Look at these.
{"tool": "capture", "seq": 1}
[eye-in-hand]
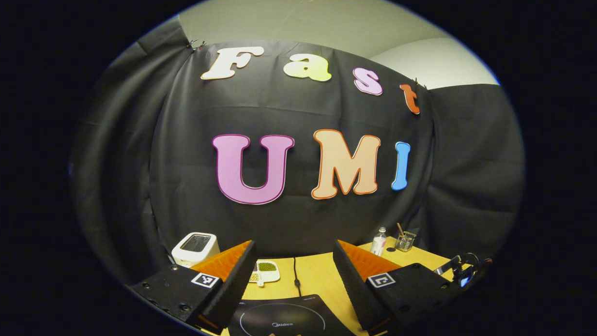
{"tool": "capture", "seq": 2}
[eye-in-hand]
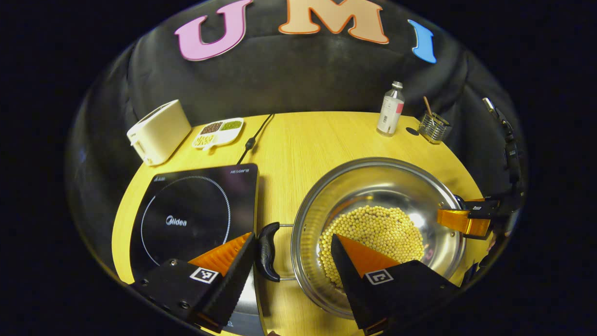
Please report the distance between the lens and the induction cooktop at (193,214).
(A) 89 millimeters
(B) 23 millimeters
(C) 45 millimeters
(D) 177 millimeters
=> D
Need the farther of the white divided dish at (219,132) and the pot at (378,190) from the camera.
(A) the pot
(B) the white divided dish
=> B
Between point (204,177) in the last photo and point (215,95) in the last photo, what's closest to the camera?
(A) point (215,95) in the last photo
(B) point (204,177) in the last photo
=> B
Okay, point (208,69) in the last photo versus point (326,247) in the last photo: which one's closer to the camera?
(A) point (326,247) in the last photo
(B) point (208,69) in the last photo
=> A
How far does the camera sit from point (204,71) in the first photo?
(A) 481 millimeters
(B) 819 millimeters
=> A
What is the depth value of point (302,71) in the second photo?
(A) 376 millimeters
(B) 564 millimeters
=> A
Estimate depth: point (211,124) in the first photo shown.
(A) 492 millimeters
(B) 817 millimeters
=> A
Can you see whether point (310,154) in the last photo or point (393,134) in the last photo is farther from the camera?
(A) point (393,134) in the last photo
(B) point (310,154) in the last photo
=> A
